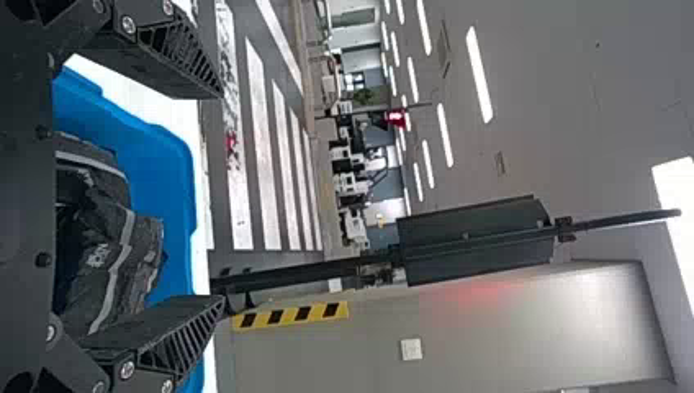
How far from the camera would you say the bin at pixel (167, 179) is? Tell me briefly.
The depth is 0.47 meters.
How far away does pixel (354, 81) sit from the point where this was shot? Tell me briefly.
Somewhere near 7.61 meters.
How far into the scene is pixel (642, 205), counting from the camera? Tell me briefly.
It's roughly 2.25 meters from the lens.
What is the depth value of pixel (121, 290)? Tell me briefly.
Looks like 0.34 meters.
How far off is pixel (283, 241) from whoever took this picture? Tell me briefly.
About 4.06 meters from the camera.
Which one is closer up, pixel (287, 203) or pixel (503, 372)? Tell me briefly.
Pixel (503, 372) is nearer the lens.
